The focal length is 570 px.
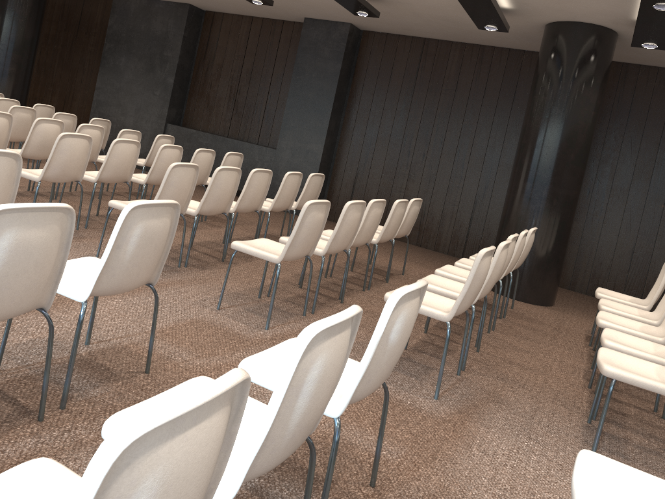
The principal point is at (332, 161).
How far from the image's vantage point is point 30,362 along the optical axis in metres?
2.67

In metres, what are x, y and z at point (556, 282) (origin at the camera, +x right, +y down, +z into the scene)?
(2.53, 1.36, 6.43)

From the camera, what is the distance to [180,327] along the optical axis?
3479 millimetres

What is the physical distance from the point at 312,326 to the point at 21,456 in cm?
140

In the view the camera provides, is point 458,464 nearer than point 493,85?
Yes

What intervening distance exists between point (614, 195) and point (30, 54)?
403 inches

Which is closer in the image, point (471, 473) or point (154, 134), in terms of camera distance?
point (471, 473)

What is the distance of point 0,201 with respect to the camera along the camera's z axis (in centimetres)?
310

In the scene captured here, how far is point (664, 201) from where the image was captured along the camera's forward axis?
7332mm

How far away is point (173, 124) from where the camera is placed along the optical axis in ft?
34.6

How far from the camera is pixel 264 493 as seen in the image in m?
2.10

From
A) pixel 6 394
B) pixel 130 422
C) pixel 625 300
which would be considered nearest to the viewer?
pixel 130 422

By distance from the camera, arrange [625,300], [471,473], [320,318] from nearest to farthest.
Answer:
1. [471,473]
2. [320,318]
3. [625,300]

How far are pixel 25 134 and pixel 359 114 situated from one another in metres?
4.78

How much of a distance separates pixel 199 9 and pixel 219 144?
265 centimetres

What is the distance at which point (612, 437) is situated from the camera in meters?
3.26

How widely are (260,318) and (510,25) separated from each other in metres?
4.92

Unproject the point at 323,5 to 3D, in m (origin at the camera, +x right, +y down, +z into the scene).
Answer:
(-0.13, -2.23, 8.14)

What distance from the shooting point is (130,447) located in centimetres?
79

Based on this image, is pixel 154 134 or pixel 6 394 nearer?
pixel 6 394

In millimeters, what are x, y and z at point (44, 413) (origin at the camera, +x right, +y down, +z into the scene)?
(-1135, 993, 2243)

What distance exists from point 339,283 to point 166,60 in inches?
262

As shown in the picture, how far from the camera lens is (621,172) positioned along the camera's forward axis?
24.8 feet
